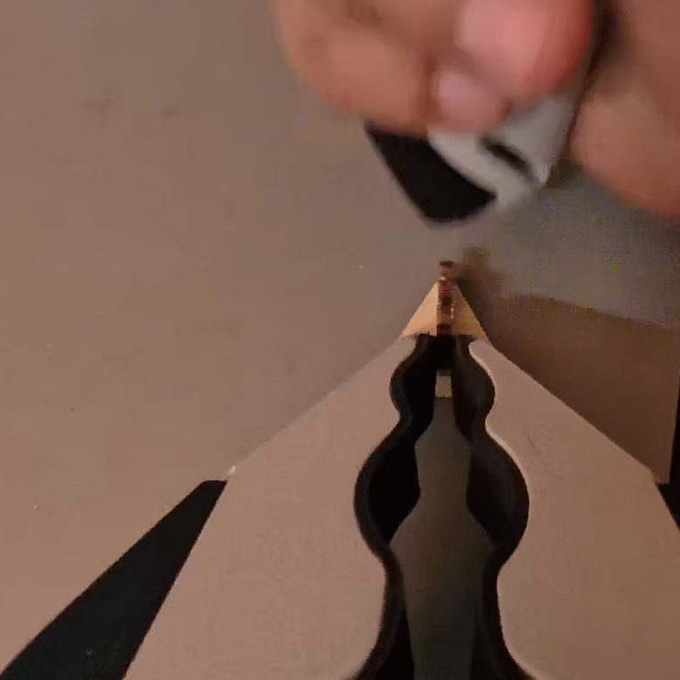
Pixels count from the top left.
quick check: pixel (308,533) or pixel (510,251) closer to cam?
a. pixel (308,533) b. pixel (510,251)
a
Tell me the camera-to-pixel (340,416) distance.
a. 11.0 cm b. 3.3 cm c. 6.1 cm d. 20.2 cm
a
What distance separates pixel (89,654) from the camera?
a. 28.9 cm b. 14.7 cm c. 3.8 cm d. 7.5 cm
d
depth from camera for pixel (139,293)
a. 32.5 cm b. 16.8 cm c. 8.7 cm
b
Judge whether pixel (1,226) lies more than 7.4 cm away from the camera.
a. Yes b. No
a
